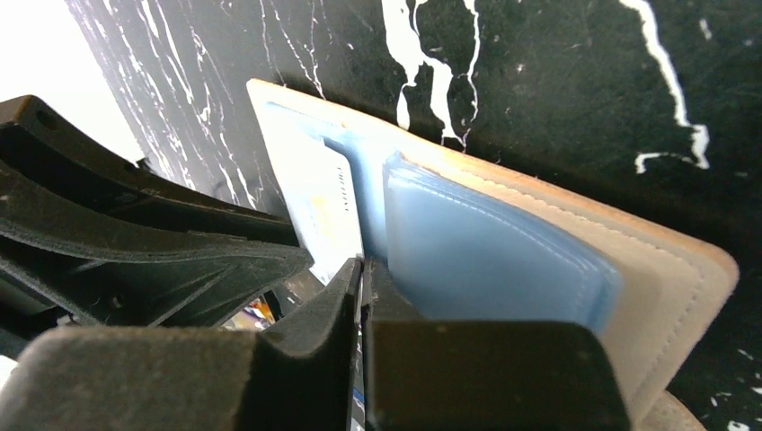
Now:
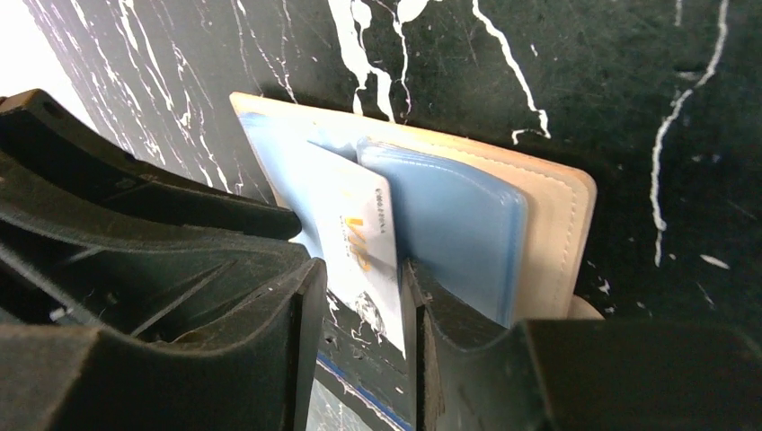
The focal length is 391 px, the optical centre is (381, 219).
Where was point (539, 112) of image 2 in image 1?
[694, 129]
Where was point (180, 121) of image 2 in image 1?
[200, 116]
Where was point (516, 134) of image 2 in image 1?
[643, 158]
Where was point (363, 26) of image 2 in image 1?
[419, 1]
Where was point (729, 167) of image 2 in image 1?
out of view
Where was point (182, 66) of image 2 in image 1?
[202, 56]
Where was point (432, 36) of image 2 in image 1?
[523, 12]
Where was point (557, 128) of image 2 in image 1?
[725, 156]
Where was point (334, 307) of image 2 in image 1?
hidden
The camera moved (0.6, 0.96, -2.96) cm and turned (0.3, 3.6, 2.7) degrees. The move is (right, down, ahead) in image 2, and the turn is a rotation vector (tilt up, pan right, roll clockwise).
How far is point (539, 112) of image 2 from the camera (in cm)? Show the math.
Match in image 1: (694, 129)
Lens distortion: small
With the camera's turn undone = (694, 129) rotated by (-0.3, -3.6, -2.7) degrees = (651, 122)
Shift in x = 651 - 539 = 112 px
Pixels from centre = 651 - 381 = 270 px
Depth = (focal length * move right - pixels from centre * move ahead) / shift = (391 * 0.6 - 270 * (-2.96)) / 112 = (234.6 - (-799.2)) / 112 = 1033.8 / 112 = 9.2 cm
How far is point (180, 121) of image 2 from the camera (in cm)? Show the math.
Match in image 1: (200, 116)
Lens distortion: small
With the camera's turn undone = (200, 116) rotated by (-0.3, -3.6, -2.7) degrees = (165, 124)
Shift in x = 165 - 180 = -15 px
Pixels from centre = 165 - 381 = -216 px
Depth = (focal length * move right - pixels from centre * move ahead) / shift = (391 * 0.6 - (-216) * (-2.96)) / (-15) = (234.6 - 639.36) / (-15) = -404.76 / (-15) = 27.0 cm
